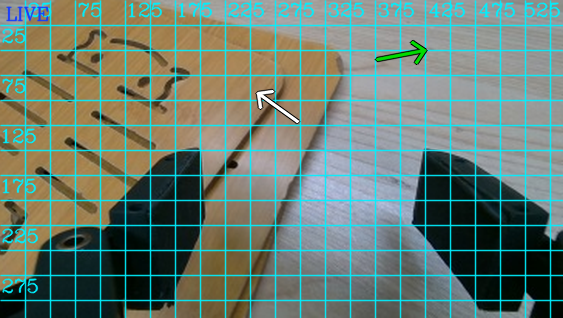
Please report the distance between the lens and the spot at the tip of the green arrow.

Around 15.2 cm

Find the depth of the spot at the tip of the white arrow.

Around 13.9 cm

